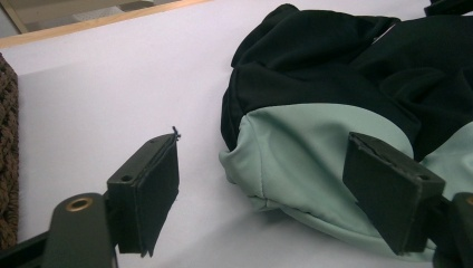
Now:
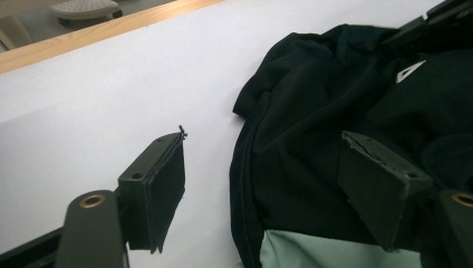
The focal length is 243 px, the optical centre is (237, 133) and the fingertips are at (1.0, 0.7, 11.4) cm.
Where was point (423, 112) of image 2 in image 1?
[387, 60]
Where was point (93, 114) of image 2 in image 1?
[114, 68]
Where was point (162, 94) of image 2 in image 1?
[173, 55]
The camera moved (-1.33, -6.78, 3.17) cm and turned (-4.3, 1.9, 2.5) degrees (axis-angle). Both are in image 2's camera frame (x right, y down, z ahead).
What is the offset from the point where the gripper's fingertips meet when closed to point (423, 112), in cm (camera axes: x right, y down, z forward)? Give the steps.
Same point in image 1: (387, 60)
Lens distortion: small
Corrected for the turn = (387, 60) rotated by (4.3, -1.9, -2.5) degrees = (376, 35)
Disparity in y = 35 - 112 = -77 px
Pixels from centre = 35 - 133 = -98 px
Depth = (focal length * move down - pixels from centre * move ahead) / disparity = (243 * (-6.78) - (-98) * 3.17) / (-77) = (-1647.54 - (-310.66)) / (-77) = -1336.88 / (-77) = 17.4 cm
Right of the camera: about 13.5 cm
Down from the camera: about -1.6 cm
Offset = (right, down, depth) - fingertips = (13.5, -1.6, 17.4) - (1.0, 0.7, 11.4) = (12.5, -2.3, 6.0) cm
Between the fingers? no
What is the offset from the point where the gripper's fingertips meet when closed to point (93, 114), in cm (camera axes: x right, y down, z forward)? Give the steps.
Same point in image 1: (114, 68)
Lens distortion: small
Corrected for the turn = (114, 68) rotated by (4.3, -1.9, -2.5) degrees = (97, 53)
Disparity in y = 53 - 114 = -61 px
Pixels from centre = 53 - 133 = -80 px
Depth = (focal length * move down - pixels from centre * move ahead) / disparity = (243 * (-6.78) - (-80) * 3.17) / (-61) = (-1647.54 - (-253.6)) / (-61) = -1393.94 / (-61) = 22.9 cm
Right of the camera: about -13.7 cm
Down from the camera: about -1.9 cm
Offset = (right, down, depth) - fingertips = (-13.7, -1.9, 22.9) - (1.0, 0.7, 11.4) = (-14.7, -2.6, 11.5) cm
Between the fingers? no
